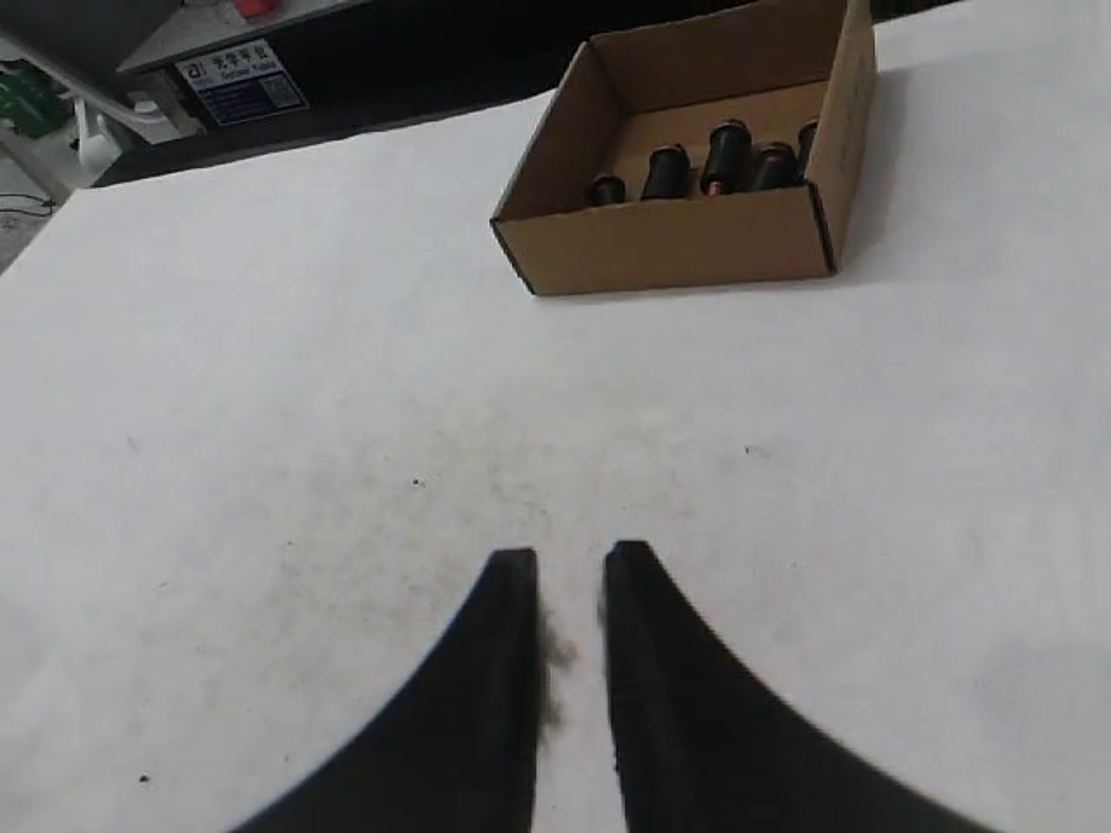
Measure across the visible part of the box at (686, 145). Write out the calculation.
Real size ≈ 15.8 cm
Opposite edges: (522, 156), (865, 135)
Size in the image = sqrt((865 - 522)^2 + (156 - 135)^2) = 344 px
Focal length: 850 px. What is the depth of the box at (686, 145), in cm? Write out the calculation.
Distance from the camera = focal length * real size / size in the image = 850 * 15.8 / 344 = 39.0 cm
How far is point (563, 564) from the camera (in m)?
0.309
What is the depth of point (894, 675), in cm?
23.8
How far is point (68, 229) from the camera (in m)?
0.746
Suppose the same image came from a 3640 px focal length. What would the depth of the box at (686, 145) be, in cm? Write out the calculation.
Distance from the camera = focal length * real size / size in the image = 3640 * 15.8 / 344 = 167.2 cm
